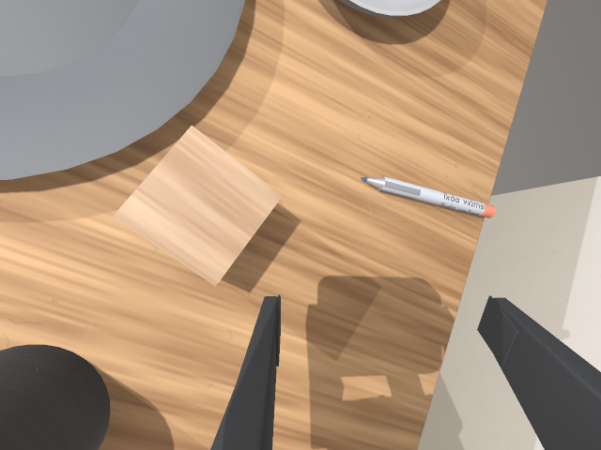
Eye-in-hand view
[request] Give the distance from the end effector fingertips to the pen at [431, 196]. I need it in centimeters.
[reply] 13.5
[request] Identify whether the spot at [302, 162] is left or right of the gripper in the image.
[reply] left
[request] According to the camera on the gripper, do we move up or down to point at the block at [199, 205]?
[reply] up
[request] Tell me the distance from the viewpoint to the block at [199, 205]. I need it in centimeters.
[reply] 14.1
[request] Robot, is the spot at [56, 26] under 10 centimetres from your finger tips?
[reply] no
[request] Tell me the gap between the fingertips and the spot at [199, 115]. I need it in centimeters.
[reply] 15.0
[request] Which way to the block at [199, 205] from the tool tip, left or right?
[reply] left
